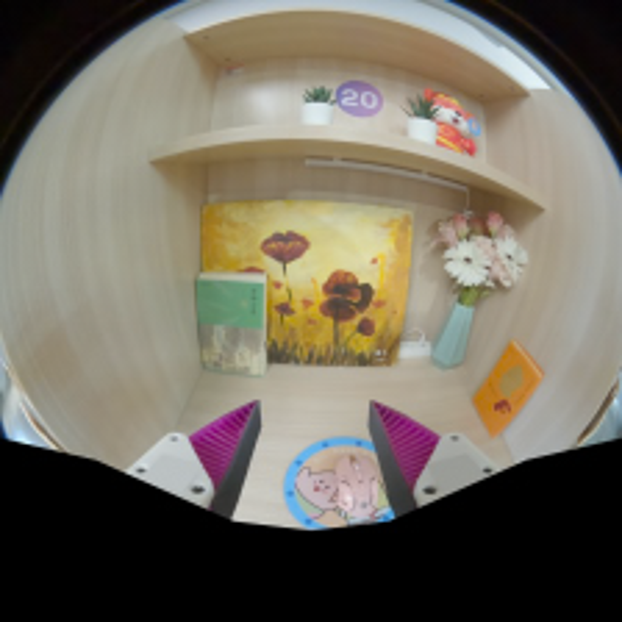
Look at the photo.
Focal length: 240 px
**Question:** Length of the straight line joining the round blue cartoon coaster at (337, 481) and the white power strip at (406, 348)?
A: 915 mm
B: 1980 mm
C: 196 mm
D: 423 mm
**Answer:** D: 423 mm

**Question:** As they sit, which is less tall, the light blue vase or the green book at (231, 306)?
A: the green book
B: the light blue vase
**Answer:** B: the light blue vase

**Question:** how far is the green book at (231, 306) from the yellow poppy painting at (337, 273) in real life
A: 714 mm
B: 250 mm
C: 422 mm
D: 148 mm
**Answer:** B: 250 mm

